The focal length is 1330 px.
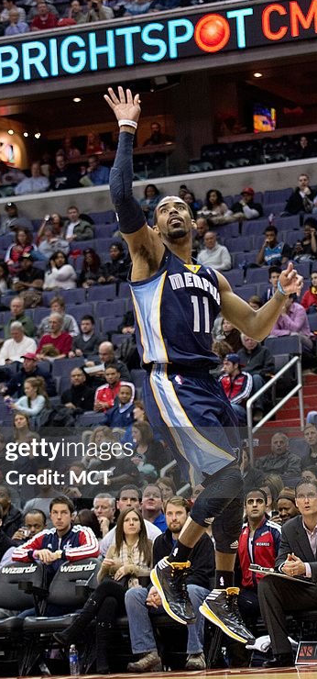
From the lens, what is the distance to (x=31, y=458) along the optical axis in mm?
12932

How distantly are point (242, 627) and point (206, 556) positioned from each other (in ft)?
11.3

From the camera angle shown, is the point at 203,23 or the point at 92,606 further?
the point at 203,23

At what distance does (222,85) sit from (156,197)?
6573mm

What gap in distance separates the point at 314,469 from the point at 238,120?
55.1ft

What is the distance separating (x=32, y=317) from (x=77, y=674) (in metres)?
8.74

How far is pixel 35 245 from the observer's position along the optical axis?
21.0 metres

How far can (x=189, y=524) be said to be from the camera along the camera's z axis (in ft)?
20.4

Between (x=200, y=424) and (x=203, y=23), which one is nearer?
(x=200, y=424)

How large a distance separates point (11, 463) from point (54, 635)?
3.33 meters

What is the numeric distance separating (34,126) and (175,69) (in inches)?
291

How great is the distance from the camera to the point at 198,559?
9.92m

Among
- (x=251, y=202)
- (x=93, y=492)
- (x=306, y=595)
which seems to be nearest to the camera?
(x=306, y=595)

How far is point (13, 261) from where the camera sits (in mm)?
20524

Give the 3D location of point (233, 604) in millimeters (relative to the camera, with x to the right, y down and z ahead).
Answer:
(369, 1307, 6593)

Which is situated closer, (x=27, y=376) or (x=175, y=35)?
(x=27, y=376)

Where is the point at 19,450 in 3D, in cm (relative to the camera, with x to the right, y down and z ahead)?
(-140, 112, 1336)

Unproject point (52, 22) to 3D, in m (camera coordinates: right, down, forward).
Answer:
(-1.89, -5.65, 23.51)

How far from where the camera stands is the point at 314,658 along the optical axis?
929 centimetres

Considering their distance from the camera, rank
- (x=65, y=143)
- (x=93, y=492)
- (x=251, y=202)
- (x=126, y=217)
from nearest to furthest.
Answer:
1. (x=126, y=217)
2. (x=93, y=492)
3. (x=251, y=202)
4. (x=65, y=143)

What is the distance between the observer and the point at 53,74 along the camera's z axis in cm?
2336

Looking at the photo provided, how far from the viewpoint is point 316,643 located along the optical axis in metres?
9.35

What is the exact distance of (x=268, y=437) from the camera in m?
11.5
